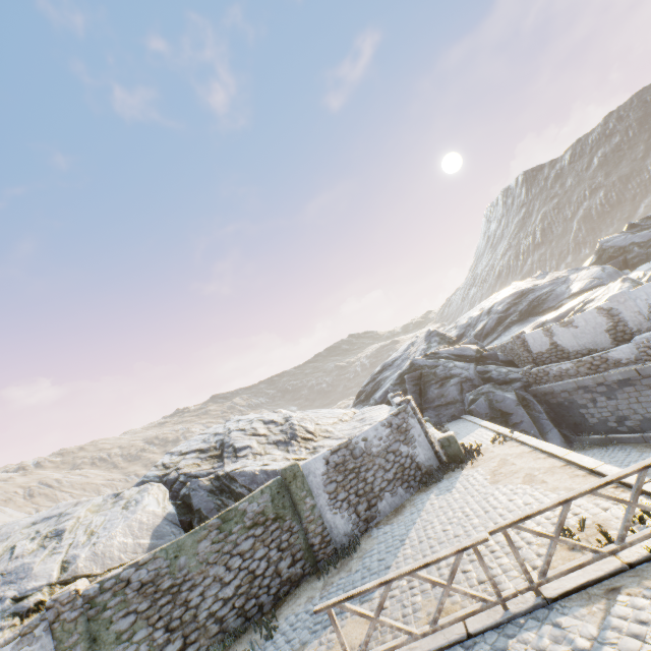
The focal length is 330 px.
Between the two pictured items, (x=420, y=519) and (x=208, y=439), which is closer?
(x=420, y=519)

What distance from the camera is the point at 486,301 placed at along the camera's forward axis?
36.7 m

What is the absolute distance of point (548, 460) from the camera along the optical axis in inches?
398

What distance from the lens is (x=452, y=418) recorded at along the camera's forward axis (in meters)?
21.2

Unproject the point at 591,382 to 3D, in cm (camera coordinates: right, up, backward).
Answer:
(1339, -289, -1639)

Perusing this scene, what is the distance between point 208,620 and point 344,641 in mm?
5068

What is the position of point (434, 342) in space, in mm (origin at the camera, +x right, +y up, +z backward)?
(10251, -1573, -30516)

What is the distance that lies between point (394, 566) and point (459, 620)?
3162 mm

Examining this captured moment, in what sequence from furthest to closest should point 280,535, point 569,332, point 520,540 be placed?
point 569,332
point 280,535
point 520,540

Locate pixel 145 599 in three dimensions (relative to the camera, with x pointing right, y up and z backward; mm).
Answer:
(-4667, -7126, -8461)

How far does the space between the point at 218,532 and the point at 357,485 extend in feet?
16.0

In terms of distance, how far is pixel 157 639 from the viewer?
8.25 metres

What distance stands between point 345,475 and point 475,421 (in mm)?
9686

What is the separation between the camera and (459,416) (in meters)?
20.9

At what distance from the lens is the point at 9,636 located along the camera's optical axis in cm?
731

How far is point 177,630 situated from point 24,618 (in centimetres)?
377

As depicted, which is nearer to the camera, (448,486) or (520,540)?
(520,540)

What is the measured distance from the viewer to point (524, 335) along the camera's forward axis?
20.3m

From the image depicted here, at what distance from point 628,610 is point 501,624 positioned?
5.98 feet

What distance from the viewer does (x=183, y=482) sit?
16.1 metres

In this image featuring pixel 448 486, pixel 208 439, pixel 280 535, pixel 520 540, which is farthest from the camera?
pixel 208 439

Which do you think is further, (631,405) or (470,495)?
(631,405)

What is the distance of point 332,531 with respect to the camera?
1088cm
